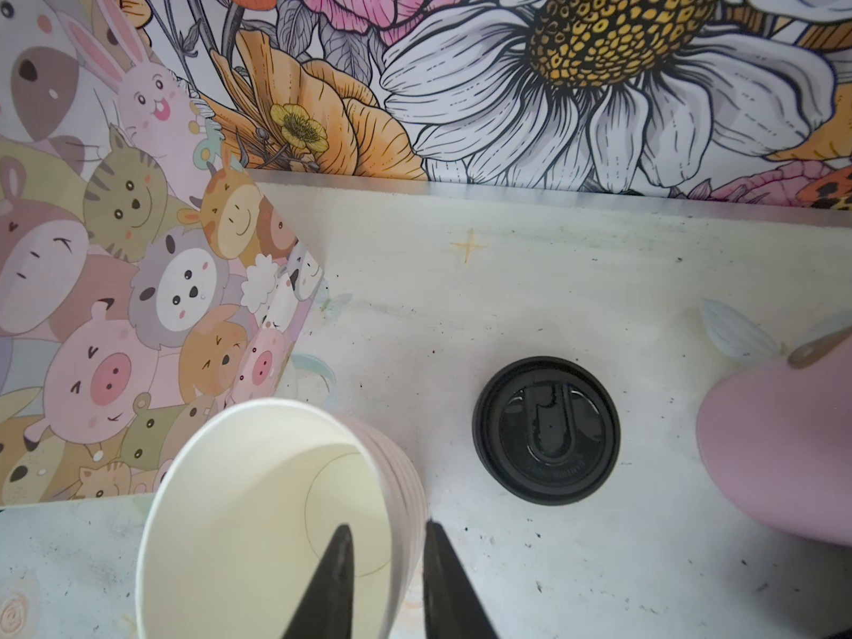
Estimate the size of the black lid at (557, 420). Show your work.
Physical span ~ 9.0 cm
Endpoints: (497, 480), (597, 381)
Apparent span = sqrt((597 - 497)**2 + (480 - 381)**2) = 141 px
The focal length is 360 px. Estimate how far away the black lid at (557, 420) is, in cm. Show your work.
Depth = focal length * physical span / apparent span = 360 * 9.0 / 141 = 23.0 cm
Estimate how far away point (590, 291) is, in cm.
31.1
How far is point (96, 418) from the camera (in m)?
0.189
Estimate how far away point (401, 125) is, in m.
0.346
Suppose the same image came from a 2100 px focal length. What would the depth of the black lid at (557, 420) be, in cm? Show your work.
Depth = focal length * physical span / apparent span = 2100 * 9.0 / 141 = 134.0 cm
